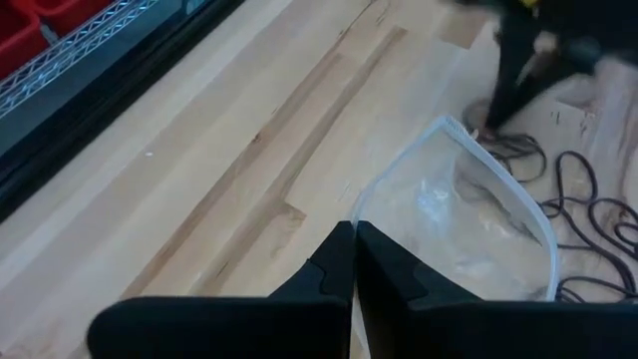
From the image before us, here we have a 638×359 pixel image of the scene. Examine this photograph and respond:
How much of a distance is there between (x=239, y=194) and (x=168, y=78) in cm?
17.1

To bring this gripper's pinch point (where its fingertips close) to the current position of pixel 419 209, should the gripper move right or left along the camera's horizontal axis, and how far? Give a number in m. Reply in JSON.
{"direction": "right", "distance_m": 0.068}

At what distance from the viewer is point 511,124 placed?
0.971ft

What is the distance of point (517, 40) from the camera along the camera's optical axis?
0.760ft

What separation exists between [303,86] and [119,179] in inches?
7.73

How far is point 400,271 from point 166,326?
48 millimetres

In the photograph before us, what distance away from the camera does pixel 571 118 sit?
0.967ft

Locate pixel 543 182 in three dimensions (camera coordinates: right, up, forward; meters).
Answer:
(0.185, -0.001, 0.267)

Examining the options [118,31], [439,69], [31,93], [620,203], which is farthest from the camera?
[118,31]

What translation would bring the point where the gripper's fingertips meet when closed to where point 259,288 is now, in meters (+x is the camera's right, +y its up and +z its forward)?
(-0.057, -0.061, 0.132)

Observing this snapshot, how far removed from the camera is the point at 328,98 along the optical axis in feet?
1.061

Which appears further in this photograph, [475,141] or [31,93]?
[31,93]

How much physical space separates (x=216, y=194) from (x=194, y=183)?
0.025m

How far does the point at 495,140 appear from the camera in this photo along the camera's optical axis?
28.9 cm

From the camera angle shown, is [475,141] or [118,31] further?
[118,31]

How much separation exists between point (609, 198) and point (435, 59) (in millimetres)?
200

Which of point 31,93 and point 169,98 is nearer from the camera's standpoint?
point 169,98

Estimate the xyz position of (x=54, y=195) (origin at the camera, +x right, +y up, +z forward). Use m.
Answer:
(-0.242, -0.013, 0.288)

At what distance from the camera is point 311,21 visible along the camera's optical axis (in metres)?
0.380

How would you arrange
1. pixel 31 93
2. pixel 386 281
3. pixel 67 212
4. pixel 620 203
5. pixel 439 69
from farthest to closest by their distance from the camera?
pixel 31 93, pixel 439 69, pixel 67 212, pixel 620 203, pixel 386 281

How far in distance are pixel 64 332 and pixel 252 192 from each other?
0.559ft

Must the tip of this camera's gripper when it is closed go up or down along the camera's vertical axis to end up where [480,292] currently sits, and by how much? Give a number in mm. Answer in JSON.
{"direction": "down", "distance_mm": 60}

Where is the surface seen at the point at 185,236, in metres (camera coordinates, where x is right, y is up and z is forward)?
(-0.112, -0.045, 0.264)

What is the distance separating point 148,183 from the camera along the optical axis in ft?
0.949

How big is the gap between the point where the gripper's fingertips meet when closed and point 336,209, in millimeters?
158

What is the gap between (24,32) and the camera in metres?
1.018

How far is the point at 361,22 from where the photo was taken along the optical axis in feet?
1.226
